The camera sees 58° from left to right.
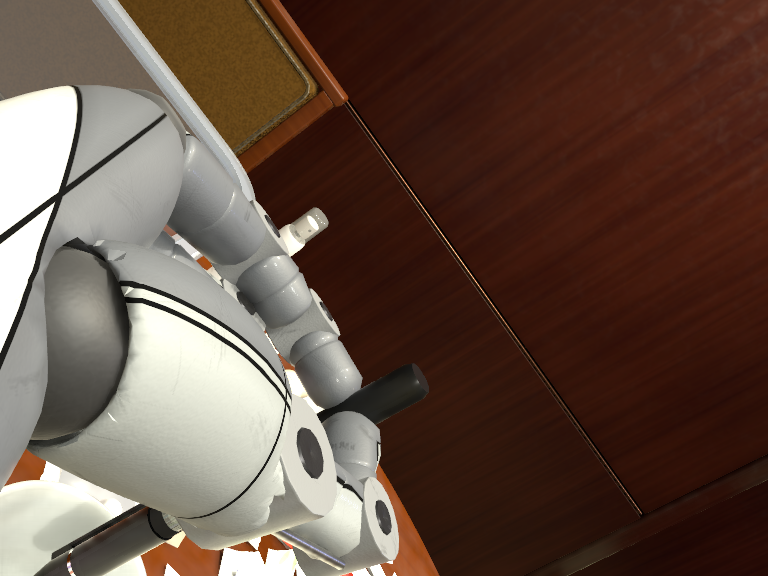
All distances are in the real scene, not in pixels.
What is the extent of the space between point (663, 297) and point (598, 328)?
0.141 m

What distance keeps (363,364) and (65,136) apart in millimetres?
1454

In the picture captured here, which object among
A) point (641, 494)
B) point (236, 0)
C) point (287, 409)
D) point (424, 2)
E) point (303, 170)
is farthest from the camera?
point (641, 494)

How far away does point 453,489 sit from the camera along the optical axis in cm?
159.0

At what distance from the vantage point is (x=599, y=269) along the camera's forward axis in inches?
55.28

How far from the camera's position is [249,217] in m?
0.165

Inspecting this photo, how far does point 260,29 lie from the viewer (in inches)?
36.09

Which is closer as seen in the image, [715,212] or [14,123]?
[14,123]

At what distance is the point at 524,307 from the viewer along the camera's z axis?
145.0cm

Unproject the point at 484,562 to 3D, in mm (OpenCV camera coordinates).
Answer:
(237, 647, 1632)

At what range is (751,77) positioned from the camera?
1.264 m

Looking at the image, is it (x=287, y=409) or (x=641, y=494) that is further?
(x=641, y=494)

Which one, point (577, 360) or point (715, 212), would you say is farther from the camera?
point (577, 360)

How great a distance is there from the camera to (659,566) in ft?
7.793

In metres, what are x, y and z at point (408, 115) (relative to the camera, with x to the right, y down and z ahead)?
(0.049, -0.343, 1.376)

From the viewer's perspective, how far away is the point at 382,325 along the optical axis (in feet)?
4.933

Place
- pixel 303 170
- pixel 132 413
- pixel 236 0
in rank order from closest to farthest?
1. pixel 132 413
2. pixel 236 0
3. pixel 303 170

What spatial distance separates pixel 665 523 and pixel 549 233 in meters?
0.705

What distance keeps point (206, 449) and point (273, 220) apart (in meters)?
1.406

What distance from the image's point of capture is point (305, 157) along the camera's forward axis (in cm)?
142.6

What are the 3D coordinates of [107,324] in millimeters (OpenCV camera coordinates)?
(-33, 4, 83)

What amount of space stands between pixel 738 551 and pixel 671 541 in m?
0.216

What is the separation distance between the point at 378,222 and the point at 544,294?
37.6 centimetres
